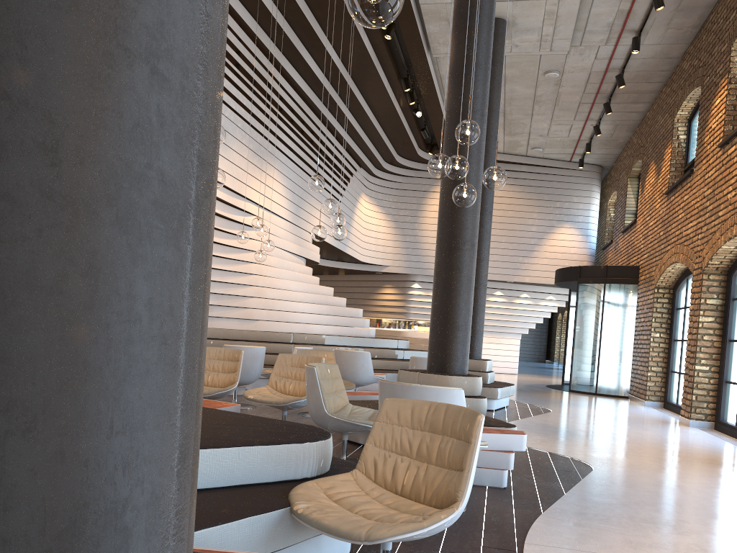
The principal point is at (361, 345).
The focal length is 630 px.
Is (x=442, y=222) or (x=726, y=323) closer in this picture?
(x=442, y=222)

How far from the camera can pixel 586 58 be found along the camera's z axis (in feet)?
37.1

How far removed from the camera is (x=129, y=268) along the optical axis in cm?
48

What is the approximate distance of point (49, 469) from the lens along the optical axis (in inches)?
17.5

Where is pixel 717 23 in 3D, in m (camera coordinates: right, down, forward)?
(5.14, -4.64, 9.14)

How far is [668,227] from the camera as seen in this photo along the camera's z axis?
11139 mm

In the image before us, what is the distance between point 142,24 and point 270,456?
2.29 m

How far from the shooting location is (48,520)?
0.45m

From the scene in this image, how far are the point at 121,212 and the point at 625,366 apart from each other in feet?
46.0

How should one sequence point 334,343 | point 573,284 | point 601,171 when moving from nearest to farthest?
point 334,343 → point 573,284 → point 601,171

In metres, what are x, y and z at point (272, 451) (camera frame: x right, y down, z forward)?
(-0.37, 0.44, 2.65)

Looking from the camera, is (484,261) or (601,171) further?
(601,171)

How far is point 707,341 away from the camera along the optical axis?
895 centimetres

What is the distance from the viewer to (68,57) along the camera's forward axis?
0.44 m

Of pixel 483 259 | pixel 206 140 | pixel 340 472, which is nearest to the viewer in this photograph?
pixel 206 140

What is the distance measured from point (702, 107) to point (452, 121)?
20.2 feet

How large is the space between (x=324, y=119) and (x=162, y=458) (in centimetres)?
1316

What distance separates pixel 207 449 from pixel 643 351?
11514mm

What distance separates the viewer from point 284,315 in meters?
10.6

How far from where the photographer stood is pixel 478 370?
975 cm

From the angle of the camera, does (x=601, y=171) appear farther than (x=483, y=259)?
Yes

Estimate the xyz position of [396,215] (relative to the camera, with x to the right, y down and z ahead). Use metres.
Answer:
(0.99, -3.64, 17.83)

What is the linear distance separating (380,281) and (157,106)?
1853 cm
